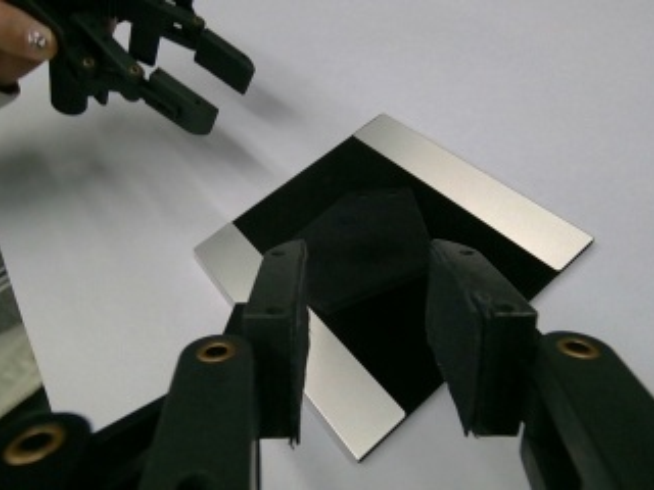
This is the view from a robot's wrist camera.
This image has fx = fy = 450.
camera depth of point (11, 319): 1163 millimeters.
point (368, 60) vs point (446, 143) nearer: Point (446, 143).
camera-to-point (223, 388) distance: 61 millimeters.
